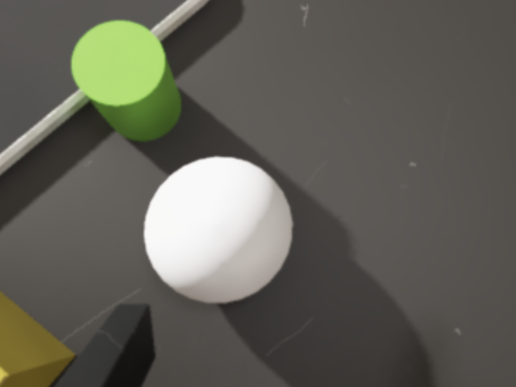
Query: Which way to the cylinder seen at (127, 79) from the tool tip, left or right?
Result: left
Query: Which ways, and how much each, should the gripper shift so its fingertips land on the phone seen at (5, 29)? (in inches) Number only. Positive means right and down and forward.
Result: [-4.1, -2.1, 3.1]
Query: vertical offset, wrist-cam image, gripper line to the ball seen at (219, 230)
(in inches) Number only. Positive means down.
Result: -0.4
